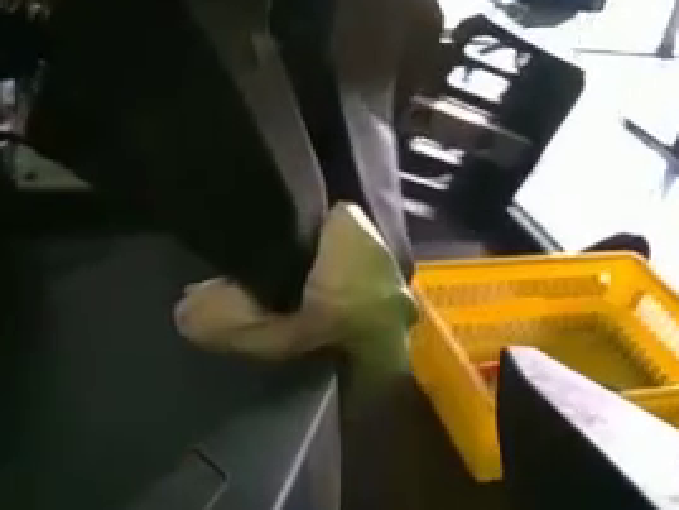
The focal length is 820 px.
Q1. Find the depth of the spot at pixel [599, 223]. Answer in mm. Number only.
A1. 2790

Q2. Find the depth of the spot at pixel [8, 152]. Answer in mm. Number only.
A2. 503

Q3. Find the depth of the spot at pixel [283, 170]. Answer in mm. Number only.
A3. 125

